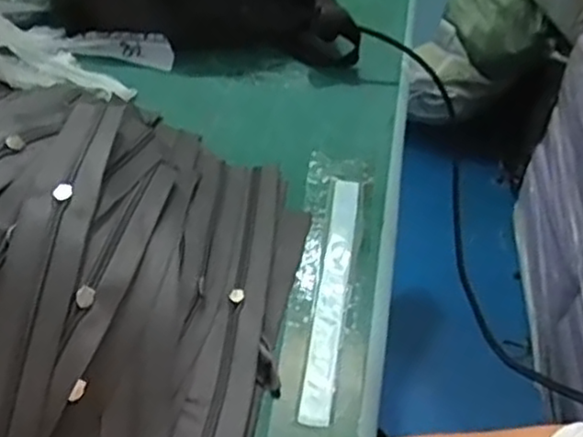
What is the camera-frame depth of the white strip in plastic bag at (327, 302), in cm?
50.3
